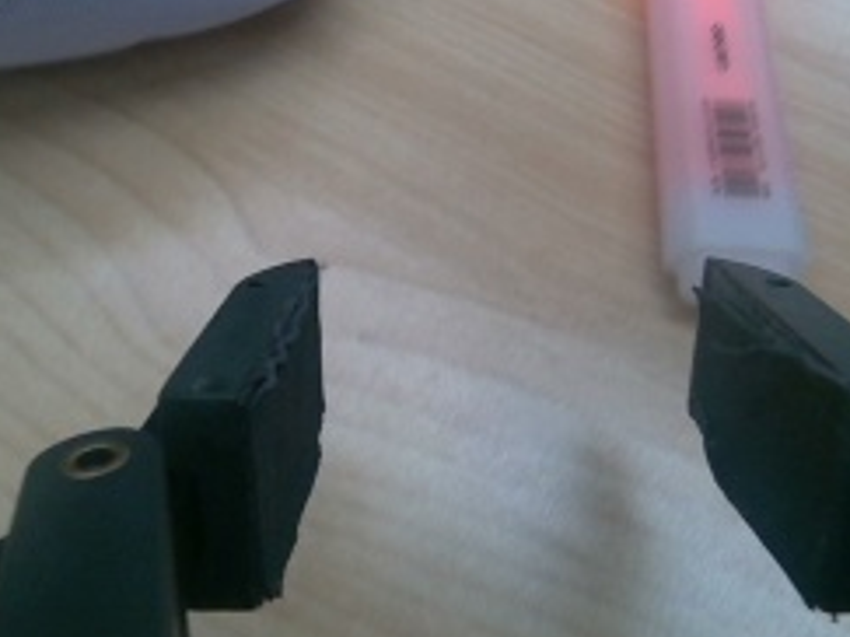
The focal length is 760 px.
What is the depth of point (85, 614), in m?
0.050
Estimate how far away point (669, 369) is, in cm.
14.0
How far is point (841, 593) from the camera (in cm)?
7.3
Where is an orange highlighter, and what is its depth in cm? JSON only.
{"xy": [725, 159], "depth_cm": 14.4}
